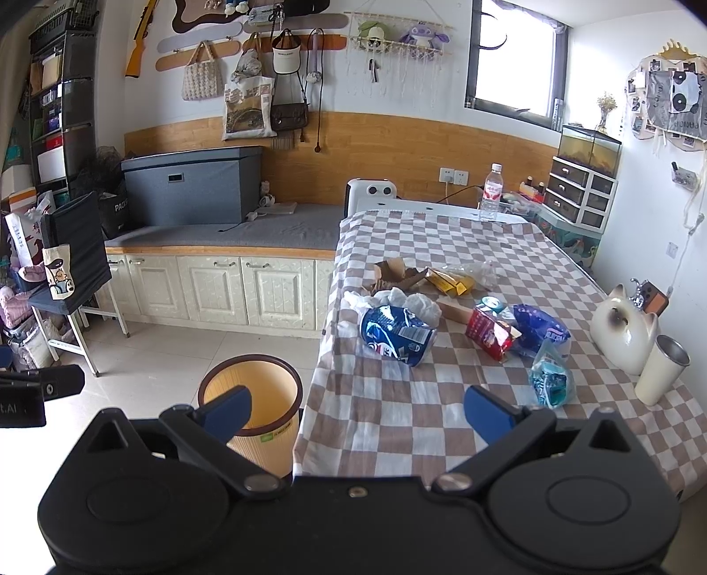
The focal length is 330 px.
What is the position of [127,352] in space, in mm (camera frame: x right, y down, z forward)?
(-1234, 240, 1417)

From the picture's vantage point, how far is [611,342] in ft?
1.563

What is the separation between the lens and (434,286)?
65.4 cm

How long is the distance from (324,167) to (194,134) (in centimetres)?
83.5

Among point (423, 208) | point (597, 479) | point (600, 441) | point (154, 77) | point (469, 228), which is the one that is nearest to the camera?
point (597, 479)

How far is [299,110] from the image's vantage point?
1483mm

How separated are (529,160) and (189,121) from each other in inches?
80.11

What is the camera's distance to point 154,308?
1.571 meters

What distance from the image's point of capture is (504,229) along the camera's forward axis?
99.7 centimetres

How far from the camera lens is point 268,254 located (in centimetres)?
135.4

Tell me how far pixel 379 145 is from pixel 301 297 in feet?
3.049

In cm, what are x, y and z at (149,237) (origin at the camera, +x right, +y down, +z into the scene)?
(-106.1, -35.0, 138.3)

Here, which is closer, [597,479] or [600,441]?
[597,479]

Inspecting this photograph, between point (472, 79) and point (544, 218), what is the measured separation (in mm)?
878

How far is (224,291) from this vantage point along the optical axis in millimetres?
1504

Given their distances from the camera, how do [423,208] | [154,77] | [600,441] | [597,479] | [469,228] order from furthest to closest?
1. [154,77]
2. [423,208]
3. [469,228]
4. [600,441]
5. [597,479]

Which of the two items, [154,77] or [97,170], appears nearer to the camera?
[97,170]

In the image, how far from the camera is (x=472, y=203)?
178.3 centimetres

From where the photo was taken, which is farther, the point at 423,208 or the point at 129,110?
the point at 129,110

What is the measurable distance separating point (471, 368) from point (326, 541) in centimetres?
45.5

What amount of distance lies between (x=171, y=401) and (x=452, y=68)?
2163 mm

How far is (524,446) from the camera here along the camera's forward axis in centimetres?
6.7

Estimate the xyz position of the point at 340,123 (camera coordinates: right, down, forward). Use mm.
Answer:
(-107, -990, 1580)
